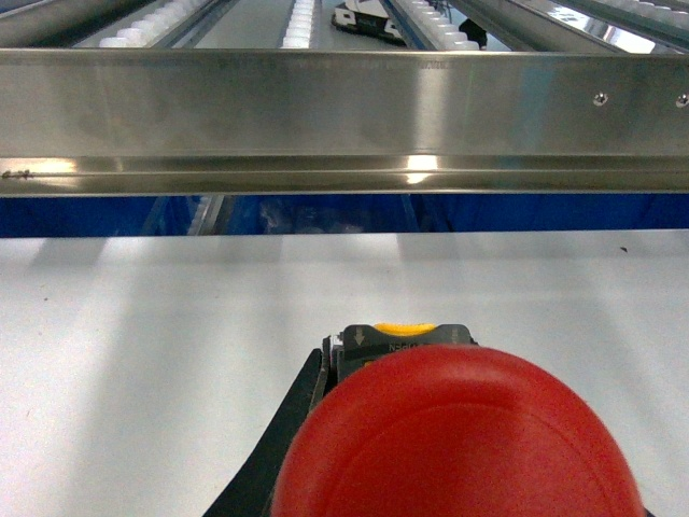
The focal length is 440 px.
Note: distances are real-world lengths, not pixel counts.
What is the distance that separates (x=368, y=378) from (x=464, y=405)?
0.046 feet

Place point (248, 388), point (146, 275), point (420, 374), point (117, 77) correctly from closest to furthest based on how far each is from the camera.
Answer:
point (420, 374)
point (117, 77)
point (248, 388)
point (146, 275)

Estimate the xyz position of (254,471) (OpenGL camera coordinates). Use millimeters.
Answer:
(-15, -31, -67)

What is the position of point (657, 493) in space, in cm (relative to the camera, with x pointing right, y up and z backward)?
(18.8, -13.9, -26.9)

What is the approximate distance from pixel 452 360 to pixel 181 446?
264mm

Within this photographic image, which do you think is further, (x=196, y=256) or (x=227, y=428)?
(x=196, y=256)

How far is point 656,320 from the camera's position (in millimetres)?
357

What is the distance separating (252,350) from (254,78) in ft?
0.61

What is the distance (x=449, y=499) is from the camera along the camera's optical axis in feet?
0.18

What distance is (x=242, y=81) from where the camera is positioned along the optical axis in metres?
0.26

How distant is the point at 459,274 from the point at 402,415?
331mm

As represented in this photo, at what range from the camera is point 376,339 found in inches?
3.60

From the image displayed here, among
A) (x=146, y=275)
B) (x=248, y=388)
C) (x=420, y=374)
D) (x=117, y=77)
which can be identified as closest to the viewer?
(x=420, y=374)

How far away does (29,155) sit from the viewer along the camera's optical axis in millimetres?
286

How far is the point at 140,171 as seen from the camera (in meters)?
0.31

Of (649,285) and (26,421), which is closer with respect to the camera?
(26,421)

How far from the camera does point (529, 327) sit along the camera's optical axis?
0.35 metres

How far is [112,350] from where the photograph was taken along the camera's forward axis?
1.051 feet

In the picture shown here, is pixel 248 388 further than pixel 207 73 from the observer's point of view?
Yes

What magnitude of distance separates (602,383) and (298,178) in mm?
267

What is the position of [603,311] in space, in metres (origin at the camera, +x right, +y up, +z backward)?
(0.207, -0.035, -0.359)

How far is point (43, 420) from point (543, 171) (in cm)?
38.7

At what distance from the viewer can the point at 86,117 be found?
0.882 feet
